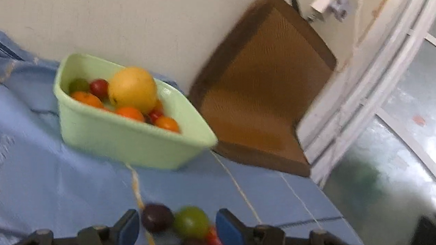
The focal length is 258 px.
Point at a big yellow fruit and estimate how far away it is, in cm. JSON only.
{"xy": [133, 90], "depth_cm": 29.0}
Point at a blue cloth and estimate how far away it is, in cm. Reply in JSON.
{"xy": [3, 133], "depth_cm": 18.4}
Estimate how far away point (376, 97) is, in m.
0.501
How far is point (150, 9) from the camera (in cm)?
32.1
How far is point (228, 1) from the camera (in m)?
0.351
